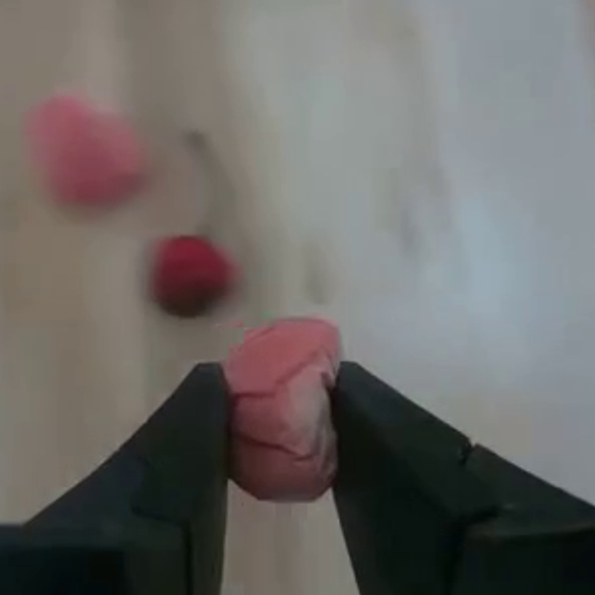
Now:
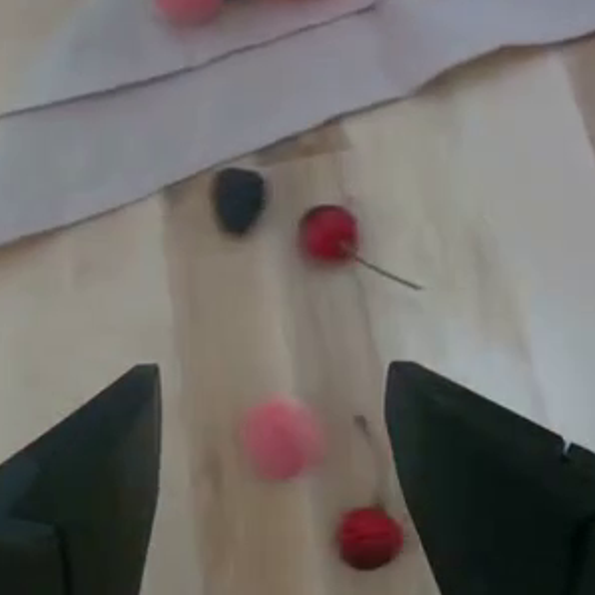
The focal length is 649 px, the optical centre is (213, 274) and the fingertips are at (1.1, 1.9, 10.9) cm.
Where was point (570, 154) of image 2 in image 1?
out of view
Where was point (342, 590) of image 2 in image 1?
[154, 340]
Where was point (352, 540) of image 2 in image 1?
[168, 276]
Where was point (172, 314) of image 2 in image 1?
out of view
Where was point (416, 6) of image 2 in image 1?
out of view
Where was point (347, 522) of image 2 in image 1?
[163, 255]
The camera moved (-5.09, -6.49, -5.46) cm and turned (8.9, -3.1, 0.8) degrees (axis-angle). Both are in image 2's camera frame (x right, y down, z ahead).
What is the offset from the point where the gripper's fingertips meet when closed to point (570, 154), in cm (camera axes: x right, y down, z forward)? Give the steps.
Match in image 1: out of view, so can't triangulate
Estimated depth ≈ 25.7 cm
Right of the camera ≈ 14.3 cm
Down from the camera ≈ -4.8 cm
Offset = (right, down, depth) − fingertips = (14.3, -4.8, 25.7) − (1.1, 1.9, 10.9) = (13.2, -6.7, 14.8) cm
Between the fingers? no
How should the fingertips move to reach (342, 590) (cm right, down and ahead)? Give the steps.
Match in image 1: (154, 340)
Lens distortion: small
Corrected for the turn = (154, 340) rotated by (-8.9, 3.1, -0.8) degrees = (190, 445)
Parallax in x = 190 − 342 = -152 px
Pixels from centre = 190 − 213 = -23 px
Depth = (focal length × move right − pixels from centre × move ahead) ÷ parallax = (649 × (-5.09) − (-23) × (-5.46)) ÷ (-152) = (-3303.41 − 125.58) ÷ (-152) = -3428.99 ÷ (-152) = 22.6 cm
Right of the camera = (x − centre x) × depth ÷ focal length = (342 − 213) × 22.6 ÷ 649 = 4.5 cm
Down from the camera = (y − centre y) × depth ÷ focal length = (590 − 274) × 22.6 ÷ 649 = 11.0 cm
Offset = (right, down, depth) − fingertips = (4.5, 11.0, 22.6) − (1.1, 1.9, 10.9) = (3.4, 9.1, 11.7) cm
Between the fingers? no
